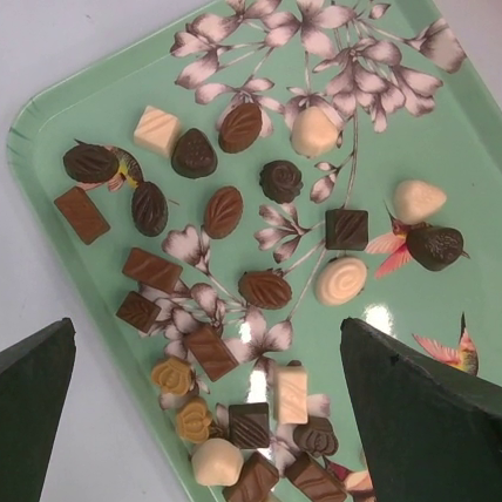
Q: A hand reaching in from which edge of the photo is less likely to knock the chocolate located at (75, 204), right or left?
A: right
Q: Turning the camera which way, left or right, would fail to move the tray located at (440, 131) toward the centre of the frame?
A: left
